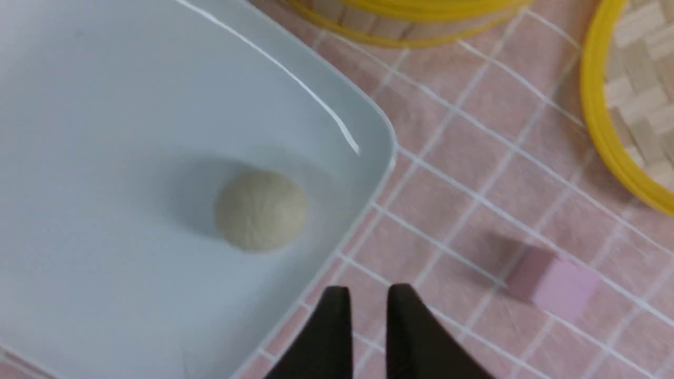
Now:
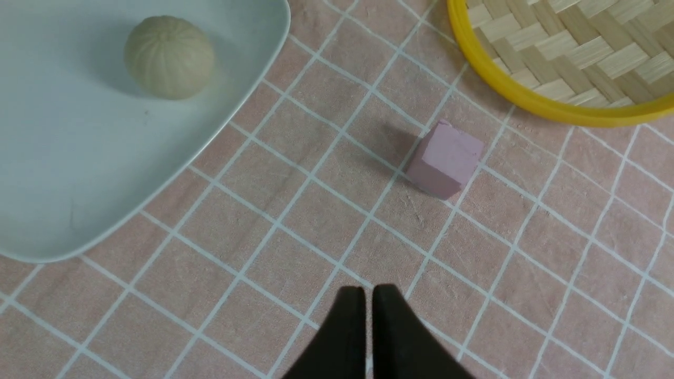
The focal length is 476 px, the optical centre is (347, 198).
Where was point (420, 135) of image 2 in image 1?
[526, 240]
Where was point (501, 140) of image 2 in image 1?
[617, 242]
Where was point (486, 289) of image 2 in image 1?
out of view
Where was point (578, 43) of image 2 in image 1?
out of view
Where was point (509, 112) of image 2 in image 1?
[631, 204]
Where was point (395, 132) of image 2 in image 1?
[503, 243]
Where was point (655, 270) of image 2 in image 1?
out of view
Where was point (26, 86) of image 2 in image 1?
[121, 242]
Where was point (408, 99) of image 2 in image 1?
[519, 202]
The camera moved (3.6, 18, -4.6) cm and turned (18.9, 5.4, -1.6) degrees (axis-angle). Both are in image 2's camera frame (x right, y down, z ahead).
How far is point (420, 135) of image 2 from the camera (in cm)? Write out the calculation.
Match in image 1: (526, 240)
Lens distortion: small
With the camera's turn undone = (526, 240) rotated by (-18.9, -5.4, 1.6) degrees = (486, 410)
Parallax in y = 410 − 135 = 275 px
Pixels from centre = 410 − 198 = 212 px
Depth = (focal length × move down − pixels from centre × move ahead) / parallax = (476 × 18 − 212 × (-4.6)) / 275 = (8568 − (-975.2)) / 275 = 9543.2 / 275 = 34.7 cm
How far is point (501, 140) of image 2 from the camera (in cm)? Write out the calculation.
Match in image 1: (617, 242)
Lens distortion: small
With the camera's turn undone = (617, 242) rotated by (-18.9, -5.4, 1.6) degrees = (578, 413)
Parallax in y = 413 − 140 = 273 px
Pixels from centre = 413 − 198 = 215 px
Depth = (focal length × move down − pixels from centre × move ahead) / parallax = (476 × 18 − 215 × (-4.6)) / 273 = (8568 − (-989)) / 273 = 9557 / 273 = 35.0 cm
